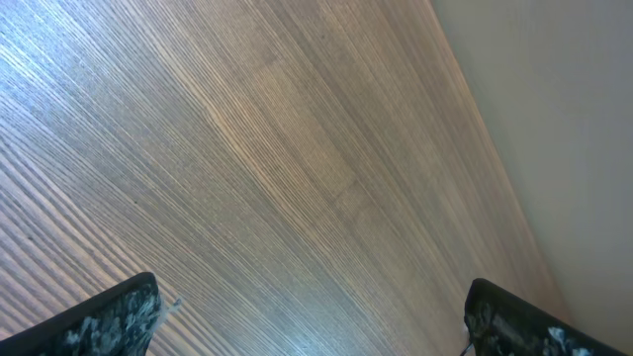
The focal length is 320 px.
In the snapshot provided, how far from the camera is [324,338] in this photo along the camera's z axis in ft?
1.19

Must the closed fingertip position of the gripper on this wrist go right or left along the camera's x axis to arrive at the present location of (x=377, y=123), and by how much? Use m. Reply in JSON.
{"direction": "right", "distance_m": 0.078}

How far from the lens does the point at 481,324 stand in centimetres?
8.8

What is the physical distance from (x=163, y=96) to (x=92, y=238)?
129 mm

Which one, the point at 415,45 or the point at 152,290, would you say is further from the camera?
the point at 415,45

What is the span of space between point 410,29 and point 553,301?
2.165 ft

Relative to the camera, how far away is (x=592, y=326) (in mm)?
747

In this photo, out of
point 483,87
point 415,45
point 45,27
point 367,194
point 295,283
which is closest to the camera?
point 45,27

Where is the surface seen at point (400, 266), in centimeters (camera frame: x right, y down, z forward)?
(11.2, 11.8, 43.3)

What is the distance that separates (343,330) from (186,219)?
0.23 metres

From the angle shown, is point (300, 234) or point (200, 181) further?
point (300, 234)

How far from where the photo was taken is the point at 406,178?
44.2 cm

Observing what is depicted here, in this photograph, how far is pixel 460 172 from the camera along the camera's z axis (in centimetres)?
51.2

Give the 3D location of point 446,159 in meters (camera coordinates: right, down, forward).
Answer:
(0.198, -0.030, 0.491)

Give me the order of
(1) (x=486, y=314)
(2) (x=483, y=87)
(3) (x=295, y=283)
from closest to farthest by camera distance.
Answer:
(1) (x=486, y=314) < (3) (x=295, y=283) < (2) (x=483, y=87)

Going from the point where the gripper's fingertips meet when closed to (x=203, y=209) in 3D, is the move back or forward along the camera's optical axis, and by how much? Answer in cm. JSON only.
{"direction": "forward", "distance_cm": 19.8}

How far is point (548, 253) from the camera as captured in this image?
67.8 cm

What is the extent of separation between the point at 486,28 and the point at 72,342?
55.6 centimetres

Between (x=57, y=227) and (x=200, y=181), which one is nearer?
(x=57, y=227)

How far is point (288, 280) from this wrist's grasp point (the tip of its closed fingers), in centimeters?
25.7

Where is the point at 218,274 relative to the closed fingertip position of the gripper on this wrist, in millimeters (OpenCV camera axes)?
(-92, 55, 204)

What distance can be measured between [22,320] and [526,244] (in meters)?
0.74

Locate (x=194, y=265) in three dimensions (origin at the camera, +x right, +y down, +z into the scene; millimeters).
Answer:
(-111, 78, 288)

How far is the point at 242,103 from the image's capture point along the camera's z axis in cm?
31.5

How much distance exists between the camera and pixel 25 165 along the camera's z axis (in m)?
0.23

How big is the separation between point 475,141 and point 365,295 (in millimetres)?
322

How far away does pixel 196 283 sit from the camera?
28.8 cm
